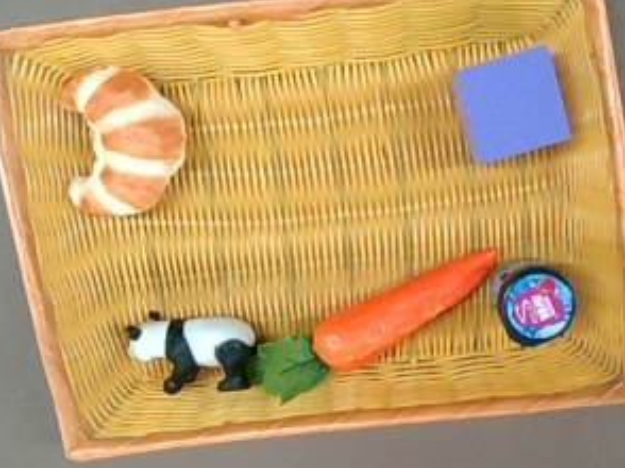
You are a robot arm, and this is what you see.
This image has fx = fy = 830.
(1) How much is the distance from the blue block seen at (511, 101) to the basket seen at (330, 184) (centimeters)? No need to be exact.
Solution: 15cm
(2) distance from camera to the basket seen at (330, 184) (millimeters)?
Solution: About 584mm from the camera.
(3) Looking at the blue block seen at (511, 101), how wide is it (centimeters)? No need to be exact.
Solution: That'd be about 6cm.
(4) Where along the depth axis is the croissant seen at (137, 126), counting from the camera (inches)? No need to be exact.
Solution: The camera is 21in from the croissant seen at (137, 126).
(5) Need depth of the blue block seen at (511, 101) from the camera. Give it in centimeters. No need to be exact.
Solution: 52cm or so.
